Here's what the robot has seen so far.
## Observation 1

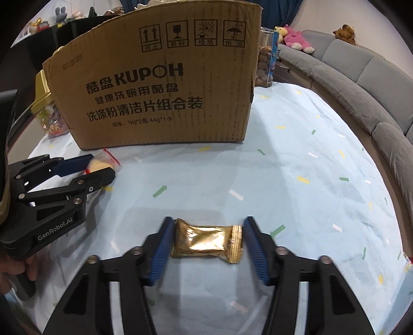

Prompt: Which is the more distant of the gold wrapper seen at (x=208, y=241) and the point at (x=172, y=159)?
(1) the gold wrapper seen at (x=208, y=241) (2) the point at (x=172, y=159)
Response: 2

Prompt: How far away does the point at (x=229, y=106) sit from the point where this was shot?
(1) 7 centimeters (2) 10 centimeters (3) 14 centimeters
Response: 3

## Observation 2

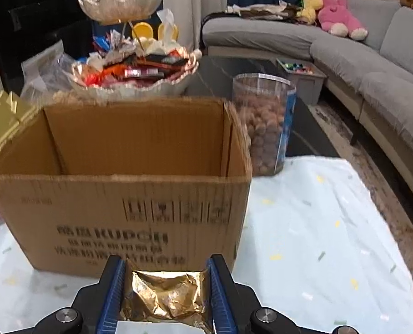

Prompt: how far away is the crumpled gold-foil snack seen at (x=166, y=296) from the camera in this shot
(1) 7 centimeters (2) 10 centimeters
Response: 2

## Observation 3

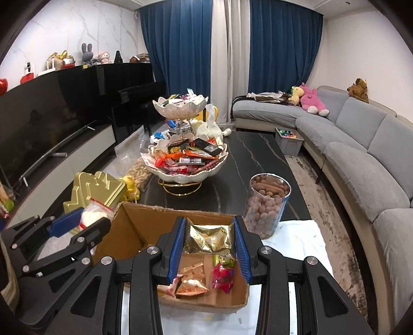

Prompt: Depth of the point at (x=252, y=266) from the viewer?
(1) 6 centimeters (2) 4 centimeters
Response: 1

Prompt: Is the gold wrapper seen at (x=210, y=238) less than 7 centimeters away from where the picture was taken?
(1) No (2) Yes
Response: 1

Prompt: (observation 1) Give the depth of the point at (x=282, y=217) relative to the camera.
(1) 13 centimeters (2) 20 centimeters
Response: 1

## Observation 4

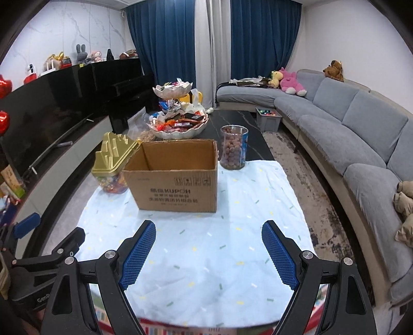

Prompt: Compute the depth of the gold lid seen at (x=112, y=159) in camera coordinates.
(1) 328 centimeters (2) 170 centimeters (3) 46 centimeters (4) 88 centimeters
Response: 3

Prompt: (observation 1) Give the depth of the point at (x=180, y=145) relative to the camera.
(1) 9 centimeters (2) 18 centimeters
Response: 2

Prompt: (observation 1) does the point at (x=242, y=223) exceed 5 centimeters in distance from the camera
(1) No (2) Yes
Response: 2

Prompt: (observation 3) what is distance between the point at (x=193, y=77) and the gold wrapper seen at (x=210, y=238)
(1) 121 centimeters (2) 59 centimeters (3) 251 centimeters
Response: 3

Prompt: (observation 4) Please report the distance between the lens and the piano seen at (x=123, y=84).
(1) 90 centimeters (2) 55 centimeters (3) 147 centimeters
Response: 3

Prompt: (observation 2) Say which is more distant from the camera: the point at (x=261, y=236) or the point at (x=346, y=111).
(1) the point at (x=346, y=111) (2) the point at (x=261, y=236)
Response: 1

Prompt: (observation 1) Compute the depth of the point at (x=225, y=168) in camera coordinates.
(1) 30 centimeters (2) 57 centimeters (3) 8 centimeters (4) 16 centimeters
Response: 4

